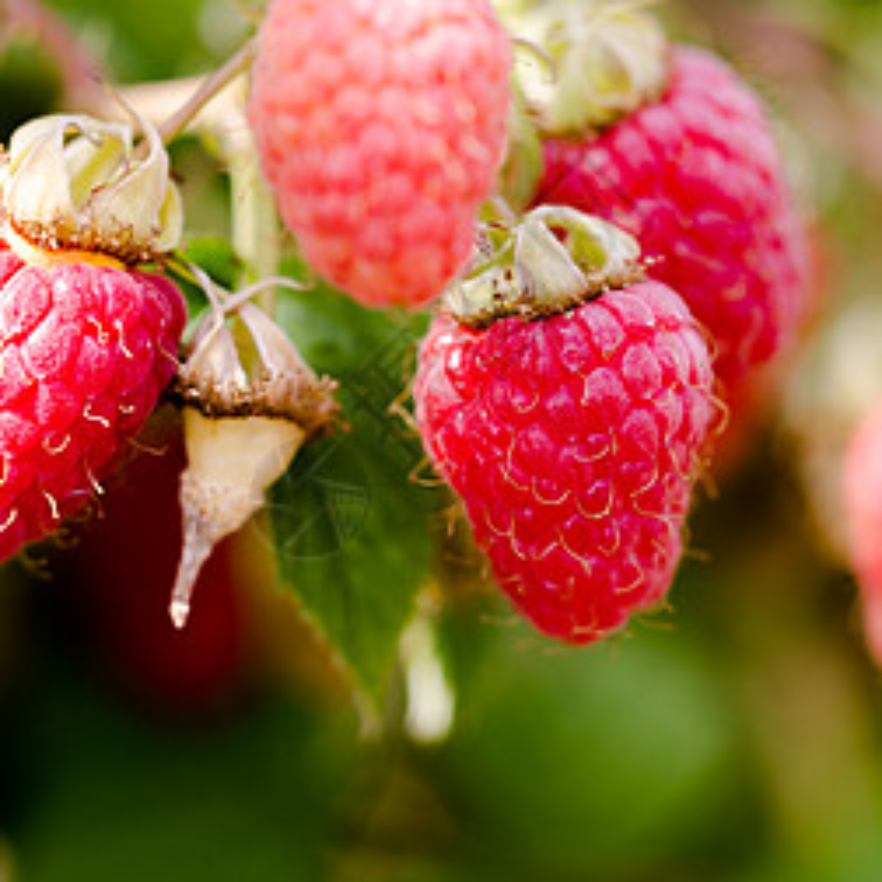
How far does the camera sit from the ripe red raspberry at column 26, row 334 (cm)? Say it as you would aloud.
fifteen centimetres
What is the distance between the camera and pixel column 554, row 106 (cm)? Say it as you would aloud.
seventeen centimetres
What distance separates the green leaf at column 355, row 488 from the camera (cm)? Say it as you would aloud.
seventeen centimetres
